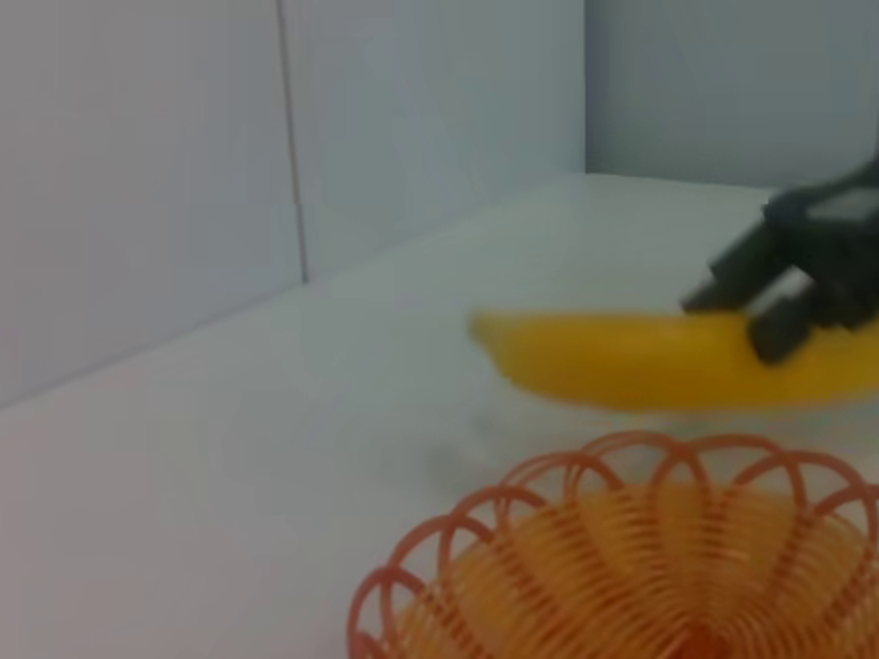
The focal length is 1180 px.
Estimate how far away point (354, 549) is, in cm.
41.5
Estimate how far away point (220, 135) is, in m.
0.636
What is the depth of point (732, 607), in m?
0.342
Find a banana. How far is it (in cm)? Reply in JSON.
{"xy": [617, 362], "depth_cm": 40.8}
